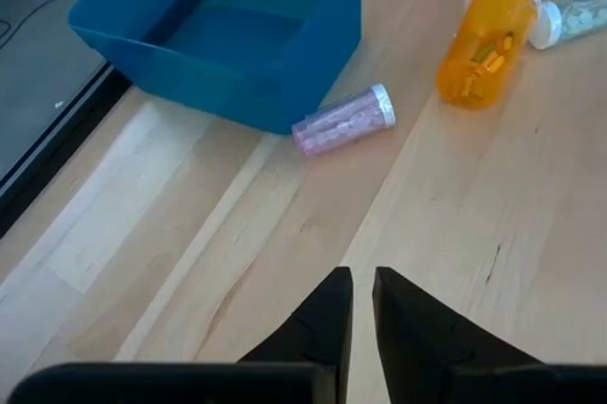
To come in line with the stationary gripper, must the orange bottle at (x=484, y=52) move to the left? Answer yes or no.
yes
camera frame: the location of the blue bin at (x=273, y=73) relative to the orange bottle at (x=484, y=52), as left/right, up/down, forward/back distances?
left: 4.8 inches, down: 0.8 inches, back: 0.7 inches
